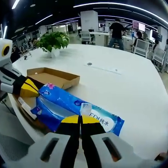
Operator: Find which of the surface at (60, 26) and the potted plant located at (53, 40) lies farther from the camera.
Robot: The surface at (60, 26).
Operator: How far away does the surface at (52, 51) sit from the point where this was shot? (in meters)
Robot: Approximately 0.688 meters.
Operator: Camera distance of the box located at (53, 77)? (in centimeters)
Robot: Approximately 42.3 centimeters.
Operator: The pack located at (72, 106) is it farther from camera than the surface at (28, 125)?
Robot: Nope.
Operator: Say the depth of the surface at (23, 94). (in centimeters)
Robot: Approximately 11.8 centimeters.
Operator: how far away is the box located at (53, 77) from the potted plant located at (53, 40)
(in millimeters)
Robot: Approximately 438 millimeters.
